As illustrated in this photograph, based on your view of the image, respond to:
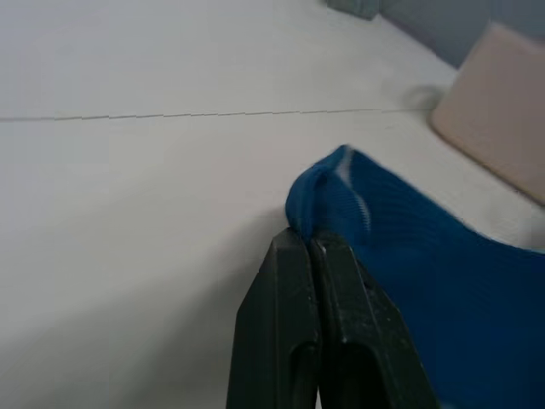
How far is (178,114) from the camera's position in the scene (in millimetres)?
197

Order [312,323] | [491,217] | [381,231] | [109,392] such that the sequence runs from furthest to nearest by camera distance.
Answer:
[491,217]
[381,231]
[109,392]
[312,323]

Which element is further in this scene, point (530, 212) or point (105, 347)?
point (530, 212)

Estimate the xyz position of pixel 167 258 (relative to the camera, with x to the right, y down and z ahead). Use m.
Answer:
(-0.040, 0.023, 0.130)

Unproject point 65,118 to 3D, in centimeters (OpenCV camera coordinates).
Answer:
(-9.9, -3.9, 16.1)

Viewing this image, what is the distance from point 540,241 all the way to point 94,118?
0.333m

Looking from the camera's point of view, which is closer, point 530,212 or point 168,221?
point 168,221

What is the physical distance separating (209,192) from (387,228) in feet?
0.272

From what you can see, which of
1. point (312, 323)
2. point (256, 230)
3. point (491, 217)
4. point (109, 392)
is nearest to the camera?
point (312, 323)

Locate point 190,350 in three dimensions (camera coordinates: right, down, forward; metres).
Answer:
(-0.026, 0.049, 0.109)

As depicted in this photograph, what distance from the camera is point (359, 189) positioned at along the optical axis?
0.406ft

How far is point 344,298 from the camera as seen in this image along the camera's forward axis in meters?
0.062

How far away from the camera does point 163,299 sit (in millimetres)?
118

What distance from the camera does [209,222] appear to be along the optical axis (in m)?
0.150

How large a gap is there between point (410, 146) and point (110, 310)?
0.279 metres

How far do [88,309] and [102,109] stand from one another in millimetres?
113

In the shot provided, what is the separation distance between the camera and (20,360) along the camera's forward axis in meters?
0.091

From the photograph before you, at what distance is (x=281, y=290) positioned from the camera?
2.42 inches

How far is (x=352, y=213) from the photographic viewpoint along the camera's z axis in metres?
0.119

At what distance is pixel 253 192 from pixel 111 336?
0.093m

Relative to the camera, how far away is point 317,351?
55 mm

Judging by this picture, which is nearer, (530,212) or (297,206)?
(297,206)

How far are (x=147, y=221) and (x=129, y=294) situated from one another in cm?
3.4
